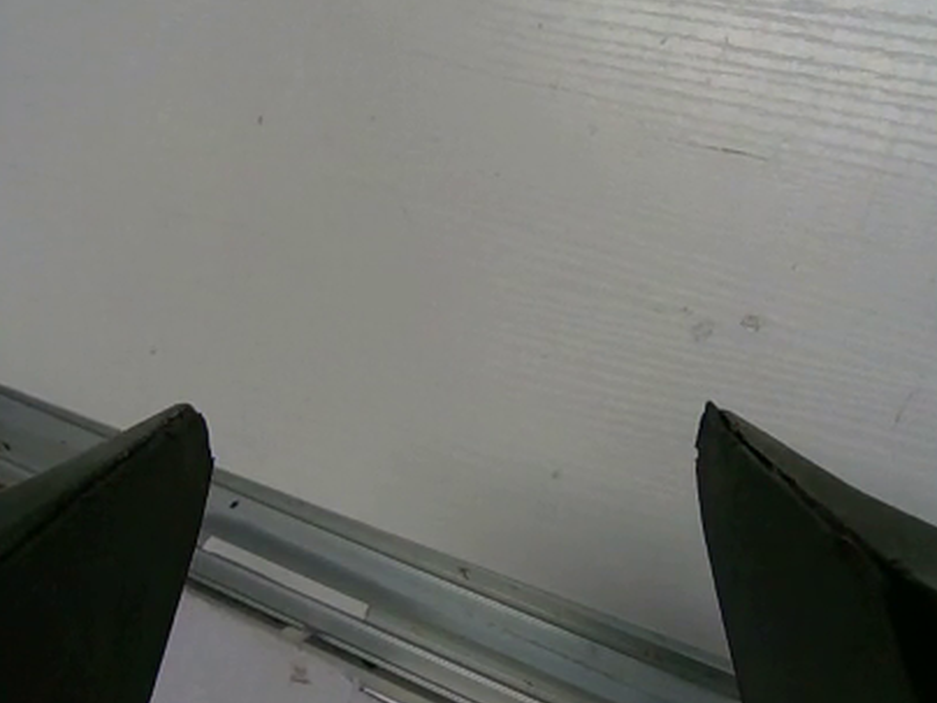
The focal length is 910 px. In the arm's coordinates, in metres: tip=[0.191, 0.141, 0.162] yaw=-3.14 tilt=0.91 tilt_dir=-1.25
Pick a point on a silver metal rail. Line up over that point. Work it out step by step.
Silver metal rail: at (446, 615)
Going straight down, the gripper lands at: (644, 360)
Offset right in the image ≈ -0.071 m
Offset up in the image ≈ -0.095 m
Image right, in the arm's axes = (cos(yaw), sin(yaw)) = (cos(-3.14), sin(-3.14)) = (-1.000, -0.002)
Image up, in the arm's axes = (-sin(yaw), cos(yaw)) = (0.002, -1.000)
Move = offset right * image right + offset up * image up = -0.071 * (-1.000, -0.002) + (-0.095) * (0.002, -1.000) = (0.071, 0.095) m
Target = tip + move = (0.191, 0.141) + (0.071, 0.095) = (0.262, 0.236) m
Length of the move = sqrt(0.071^2 + 0.095^2) = 0.119 m
Lined up before the move (within 0.02 m)? 0.119 >= 0.02, so no
